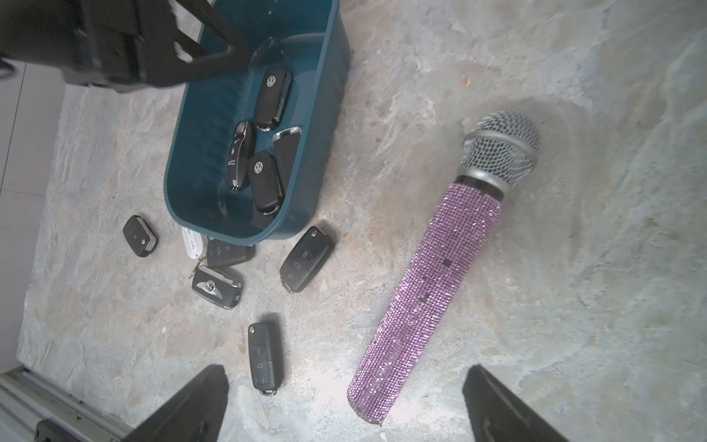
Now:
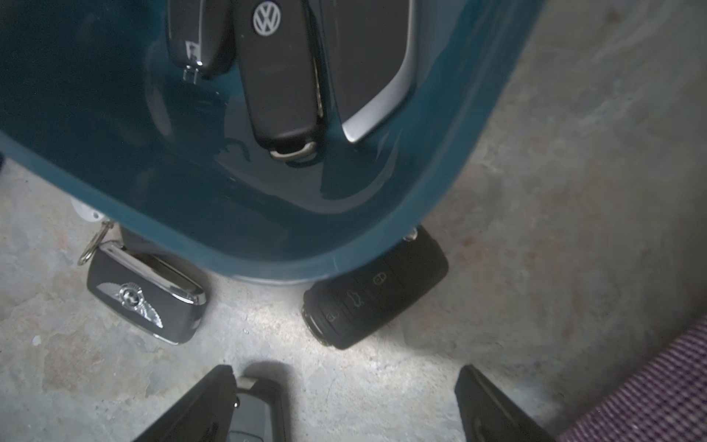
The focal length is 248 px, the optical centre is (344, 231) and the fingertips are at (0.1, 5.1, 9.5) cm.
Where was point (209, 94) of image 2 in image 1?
[241, 196]
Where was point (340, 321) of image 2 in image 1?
[293, 277]
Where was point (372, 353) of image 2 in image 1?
[314, 297]
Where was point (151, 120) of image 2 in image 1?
[219, 210]
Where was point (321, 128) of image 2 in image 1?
[281, 200]
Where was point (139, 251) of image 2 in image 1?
[214, 266]
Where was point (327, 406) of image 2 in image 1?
[297, 331]
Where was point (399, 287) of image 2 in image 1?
[313, 255]
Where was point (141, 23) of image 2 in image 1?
[216, 176]
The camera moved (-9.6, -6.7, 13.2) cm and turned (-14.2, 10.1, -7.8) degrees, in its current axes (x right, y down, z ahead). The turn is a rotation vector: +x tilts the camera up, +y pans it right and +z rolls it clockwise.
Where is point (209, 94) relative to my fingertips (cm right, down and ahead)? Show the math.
Match in image 1: (241, 196)
Lens distortion: small
Without the rotation = (241, 196) rotated by (14.2, -10.1, 7.8) degrees = (185, 102)
Shift in x = 185 - 209 = -24 px
Pixels from centre = 185 - 344 = -159 px
Depth = (focal length * move right - pixels from centre * move ahead) / shift = (248 * (-9.6) - (-159) * 13.2) / (-24) = (-2380.8 - (-2098.8)) / (-24) = -282 / (-24) = 11.8 cm
Right of the camera ≈ -6.5 cm
Down from the camera ≈ -6.1 cm
Offset = (right, down, depth) - fingertips = (-6.5, -6.1, 11.8) - (0.1, 5.1, 9.5) = (-6.6, -11.2, 2.3) cm
Is that point where the fingertips would close? no
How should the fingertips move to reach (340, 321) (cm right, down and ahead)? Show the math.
Match in image 1: (293, 277)
Lens distortion: small
Without the rotation = (293, 277) rotated by (14.2, -10.1, 7.8) degrees = (244, 205)
Shift in y = 205 - 321 = -116 px
Pixels from centre = 205 - 231 = -26 px
Depth = (focal length * move down - pixels from centre * move ahead) / shift = (248 * (-6.7) - (-26) * 13.2) / (-116) = (-1661.6 - (-343.2)) / (-116) = -1318.4 / (-116) = 11.4 cm
Right of the camera ≈ -0.2 cm
Down from the camera ≈ 3.9 cm
Offset = (right, down, depth) - fingertips = (-0.2, 3.9, 11.4) - (0.1, 5.1, 9.5) = (-0.3, -1.2, 1.9) cm
Is that point where the fingertips would close? no
